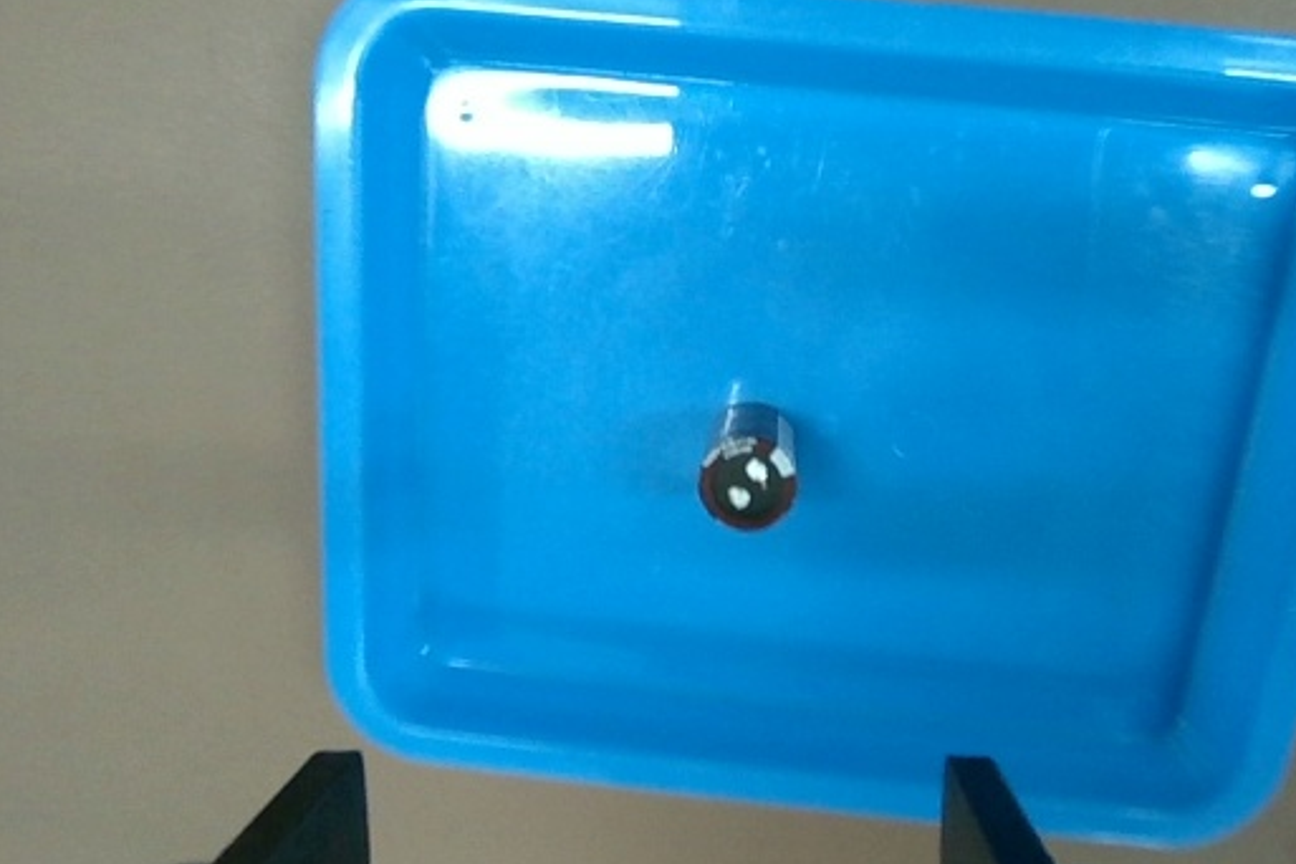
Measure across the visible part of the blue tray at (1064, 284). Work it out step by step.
Actual span ≈ 26.0 cm
Opposite edges: (822, 804), (895, 4)
Span in the image = √((895 - 822)² + (804 - 4)²) = 803 px
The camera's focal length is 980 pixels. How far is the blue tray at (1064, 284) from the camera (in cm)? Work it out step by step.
Distance from the camera = focal length × actual span / span in the image = 980 × 26.0 / 803 = 31.7 cm
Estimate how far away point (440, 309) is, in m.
0.334
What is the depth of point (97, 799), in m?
0.394
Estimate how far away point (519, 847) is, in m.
0.390
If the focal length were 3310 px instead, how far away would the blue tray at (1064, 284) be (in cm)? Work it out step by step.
Distance from the camera = focal length × actual span / span in the image = 3310 × 26.0 / 803 = 107.2 cm
